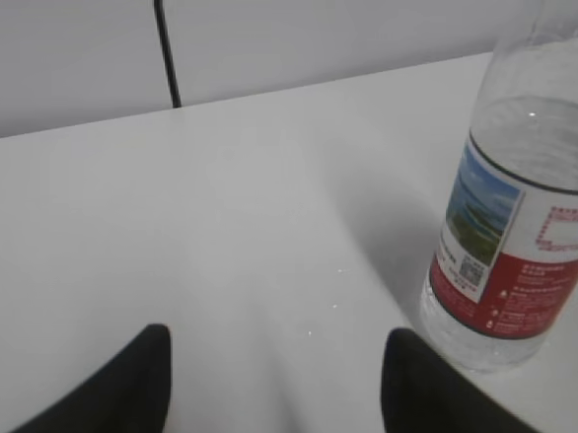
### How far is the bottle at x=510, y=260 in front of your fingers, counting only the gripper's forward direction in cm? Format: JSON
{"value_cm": 7.3}

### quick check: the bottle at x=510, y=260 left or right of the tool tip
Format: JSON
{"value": "right"}

